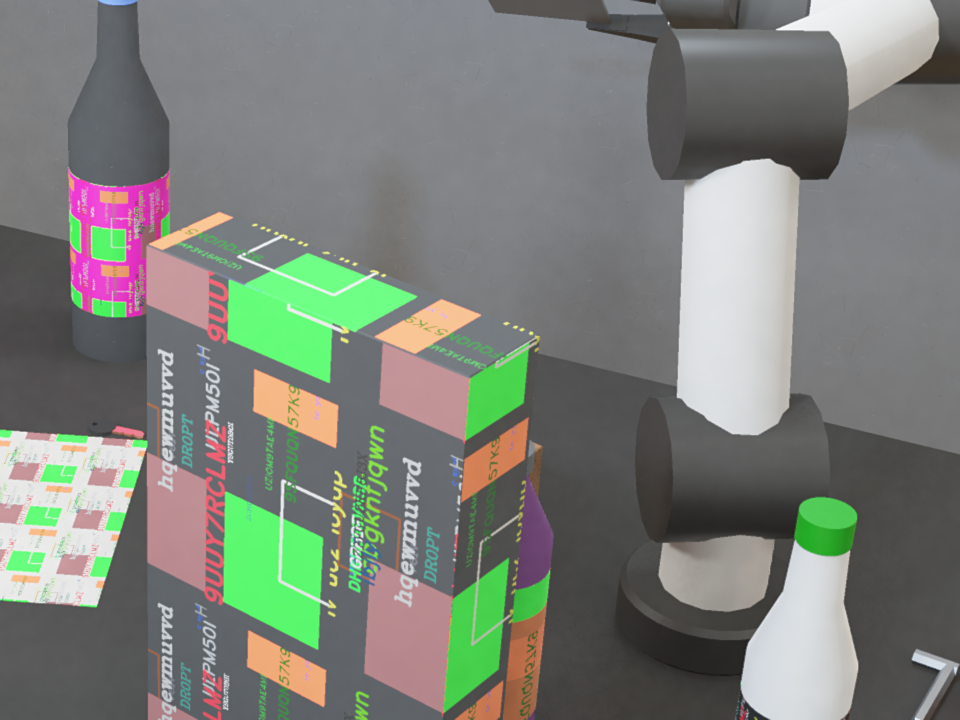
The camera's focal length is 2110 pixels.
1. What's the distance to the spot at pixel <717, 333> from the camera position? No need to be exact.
4 feet
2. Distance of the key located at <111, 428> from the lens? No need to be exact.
5 feet
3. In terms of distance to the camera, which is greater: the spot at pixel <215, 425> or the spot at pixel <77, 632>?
the spot at pixel <77, 632>
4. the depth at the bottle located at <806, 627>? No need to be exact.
4 feet
